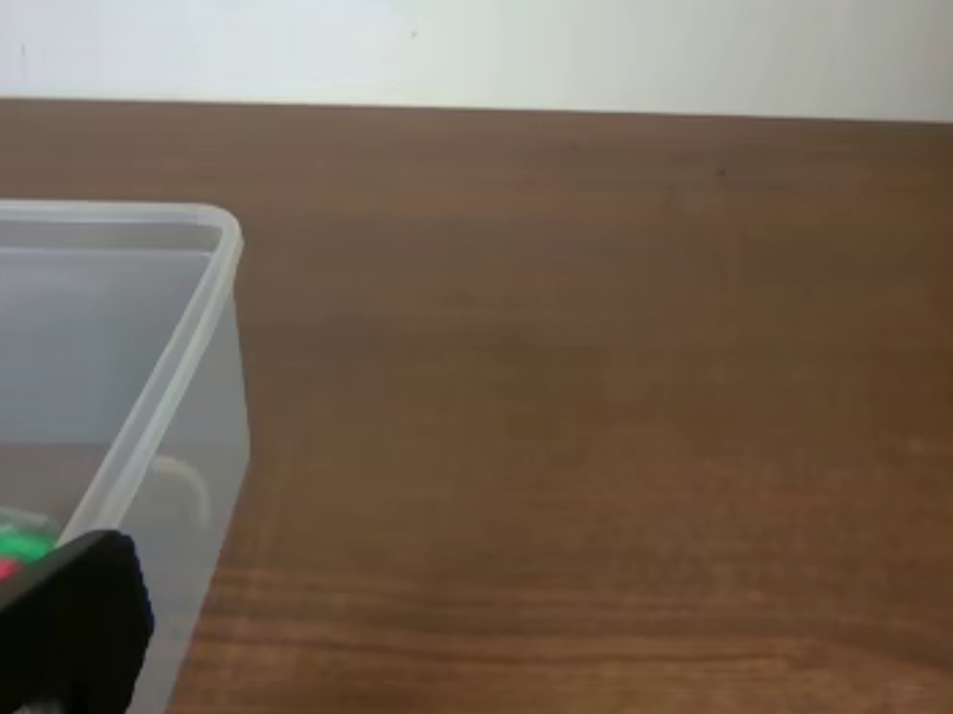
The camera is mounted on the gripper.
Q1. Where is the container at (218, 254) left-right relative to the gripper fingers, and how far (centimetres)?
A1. left: 10.7

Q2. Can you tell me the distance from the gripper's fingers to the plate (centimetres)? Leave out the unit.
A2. plate not visible

